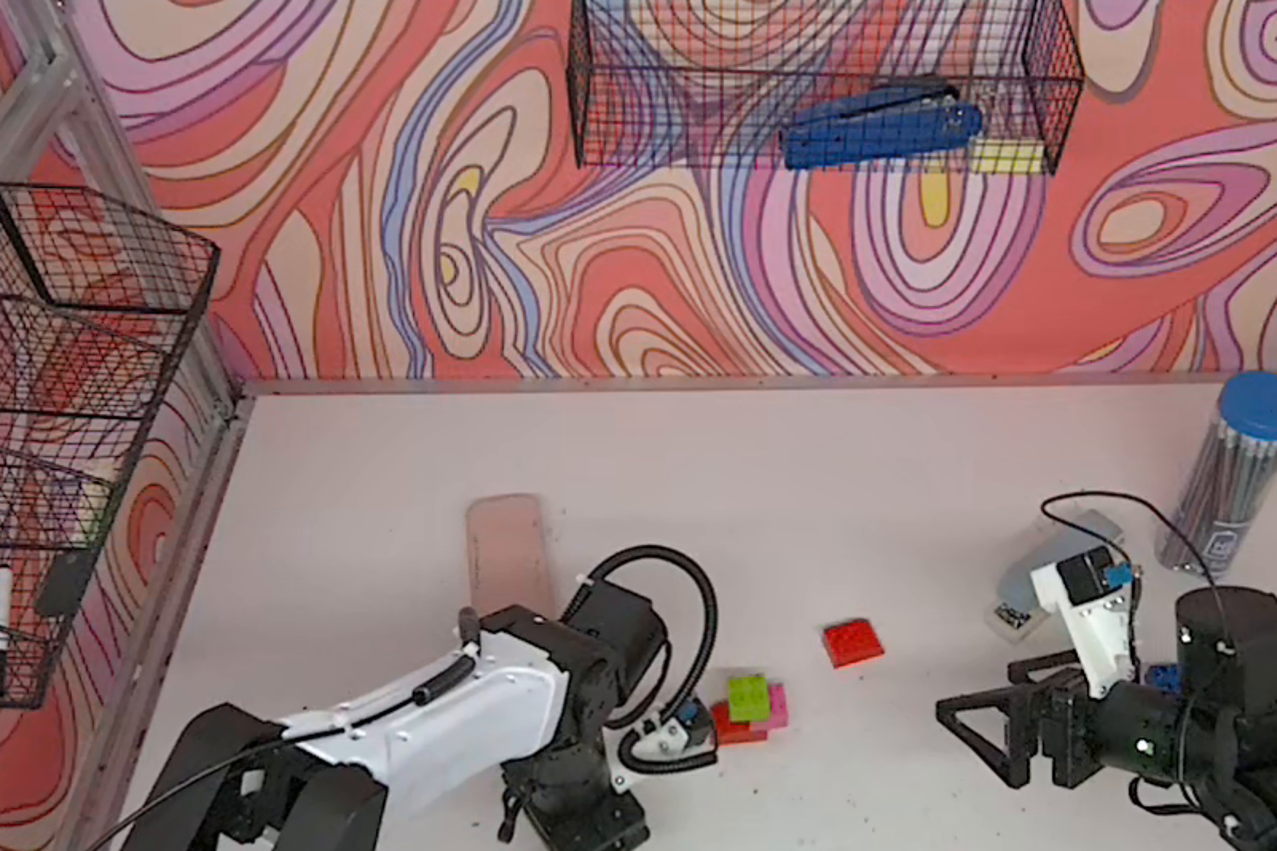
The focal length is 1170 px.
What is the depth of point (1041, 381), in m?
1.264
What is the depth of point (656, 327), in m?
1.221
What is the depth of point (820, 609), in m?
1.063
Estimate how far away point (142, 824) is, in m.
0.485
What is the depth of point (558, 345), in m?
1.230
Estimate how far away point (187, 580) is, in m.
1.086
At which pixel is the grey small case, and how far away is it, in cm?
(1005, 620), 102.9 cm
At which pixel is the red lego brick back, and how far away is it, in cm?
(850, 643), 100.4 cm
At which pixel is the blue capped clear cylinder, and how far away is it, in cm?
(1263, 411), 92.9 cm
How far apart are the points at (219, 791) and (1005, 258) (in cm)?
90.8
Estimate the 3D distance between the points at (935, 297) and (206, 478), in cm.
77.1
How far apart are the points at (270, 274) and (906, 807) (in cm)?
79.2
